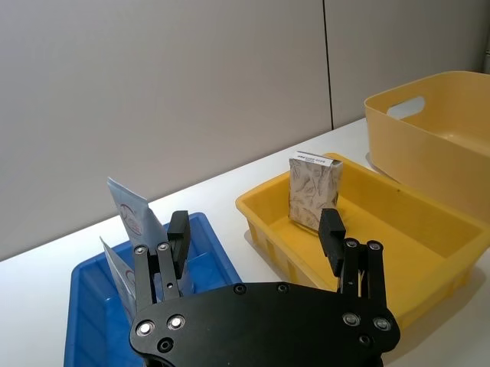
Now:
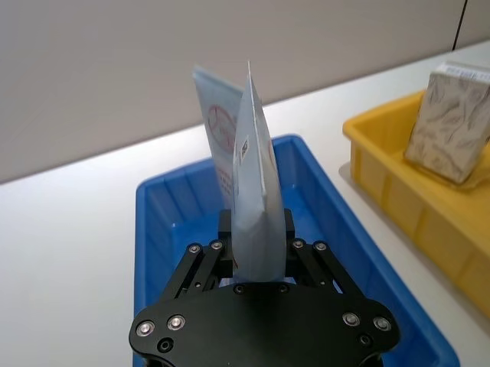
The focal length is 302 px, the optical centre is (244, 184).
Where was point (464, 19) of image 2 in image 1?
[333, 108]
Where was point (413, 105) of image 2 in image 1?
[286, 181]
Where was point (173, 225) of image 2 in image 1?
[107, 299]
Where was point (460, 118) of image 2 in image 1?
[313, 188]
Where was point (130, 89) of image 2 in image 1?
[69, 186]
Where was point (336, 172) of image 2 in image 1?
[242, 237]
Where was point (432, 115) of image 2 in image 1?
[297, 187]
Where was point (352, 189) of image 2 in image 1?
[253, 249]
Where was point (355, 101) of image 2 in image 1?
[262, 175]
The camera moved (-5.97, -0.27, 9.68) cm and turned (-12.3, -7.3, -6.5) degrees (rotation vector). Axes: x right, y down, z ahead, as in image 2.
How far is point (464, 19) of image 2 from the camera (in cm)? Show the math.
Same point in image 1: (333, 108)
Lens distortion: small
Without the rotation = (333, 108) rotated by (12.3, 7.3, 6.5) degrees = (399, 43)
Shift in x = 399 - 464 = -65 px
Pixels from centre = 399 - 244 = 155 px
Depth = (focal length × move right - pixels from centre × move ahead) / shift = (302 × (-5.97) - 155 × 9.68) / (-65) = (-1802.94 - 1500.4) / (-65) = -3303.34 / (-65) = 50.8 cm
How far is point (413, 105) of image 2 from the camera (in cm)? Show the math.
Same point in image 1: (286, 181)
Lens distortion: small
Without the rotation = (286, 181) rotated by (12.3, 7.3, 6.5) degrees = (332, 121)
Shift in x = 332 - 413 = -81 px
Pixels from centre = 332 - 244 = 88 px
Depth = (focal length × move right - pixels from centre × move ahead) / shift = (302 × (-5.97) - 88 × 9.68) / (-81) = (-1802.94 - 851.84) / (-81) = -2654.78 / (-81) = 32.8 cm
